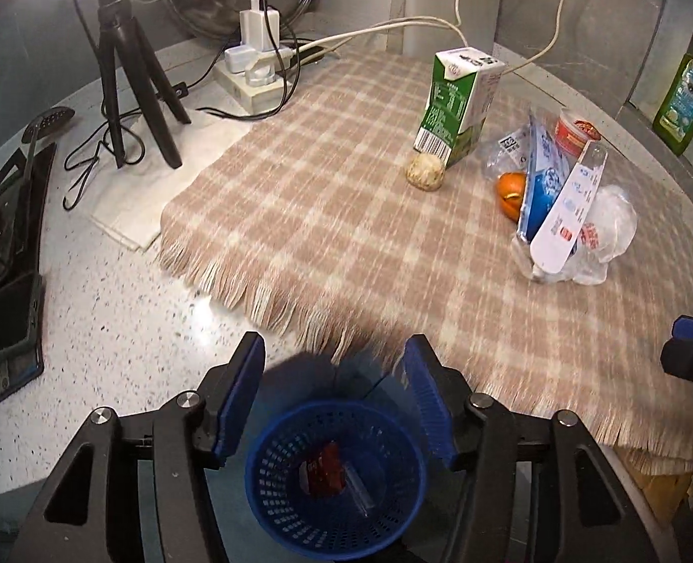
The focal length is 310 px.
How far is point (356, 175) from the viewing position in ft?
0.833

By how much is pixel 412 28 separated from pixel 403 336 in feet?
1.549

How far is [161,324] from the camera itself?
7.32 inches

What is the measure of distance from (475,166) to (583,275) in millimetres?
149

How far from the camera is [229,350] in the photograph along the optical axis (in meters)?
0.183

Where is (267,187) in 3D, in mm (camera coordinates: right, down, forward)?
(-64, -77, 240)

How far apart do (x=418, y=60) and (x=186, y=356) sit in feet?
1.705

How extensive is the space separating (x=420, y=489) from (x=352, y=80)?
55.6 cm

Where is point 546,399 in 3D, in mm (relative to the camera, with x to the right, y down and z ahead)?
(127, 77, 157)

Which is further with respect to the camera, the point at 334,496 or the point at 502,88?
the point at 334,496

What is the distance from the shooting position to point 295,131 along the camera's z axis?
28.3 centimetres

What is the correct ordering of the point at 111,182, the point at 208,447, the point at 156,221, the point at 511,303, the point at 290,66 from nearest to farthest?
the point at 208,447 → the point at 511,303 → the point at 156,221 → the point at 111,182 → the point at 290,66

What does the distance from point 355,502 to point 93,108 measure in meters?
0.895

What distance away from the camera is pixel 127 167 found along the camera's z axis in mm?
259

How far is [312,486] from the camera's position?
1.697ft

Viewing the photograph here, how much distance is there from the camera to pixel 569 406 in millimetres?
149

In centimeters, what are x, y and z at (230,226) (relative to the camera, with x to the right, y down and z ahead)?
(-8.4, -3.9, 21.0)

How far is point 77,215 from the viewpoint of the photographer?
228mm

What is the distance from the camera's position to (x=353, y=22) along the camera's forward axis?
427 mm

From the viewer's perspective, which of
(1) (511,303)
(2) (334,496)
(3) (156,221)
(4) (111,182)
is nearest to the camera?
(1) (511,303)

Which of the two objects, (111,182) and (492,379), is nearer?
(492,379)

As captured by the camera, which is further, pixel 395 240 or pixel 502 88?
pixel 502 88

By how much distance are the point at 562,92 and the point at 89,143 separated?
0.834 metres
